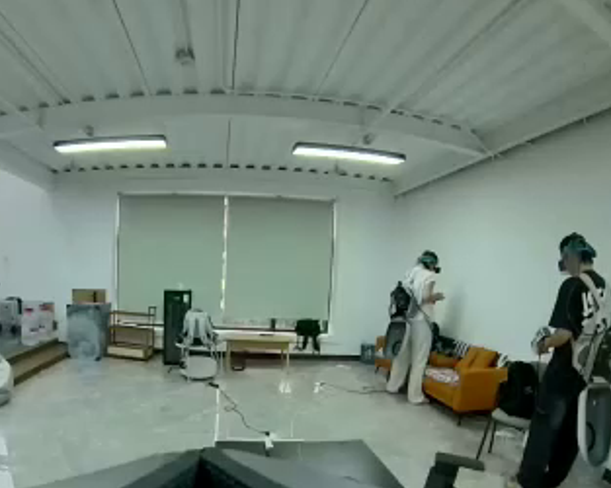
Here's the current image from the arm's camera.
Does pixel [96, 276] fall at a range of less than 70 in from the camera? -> nope
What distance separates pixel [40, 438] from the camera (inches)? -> Maybe 51.1 in.
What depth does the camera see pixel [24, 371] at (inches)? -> Roughly 85.3 in from the viewpoint.
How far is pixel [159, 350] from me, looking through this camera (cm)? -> About 411.9 cm from the camera.
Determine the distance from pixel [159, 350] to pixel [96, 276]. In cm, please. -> I get 169.5 cm.
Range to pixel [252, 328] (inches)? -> It's 191.0 in away.
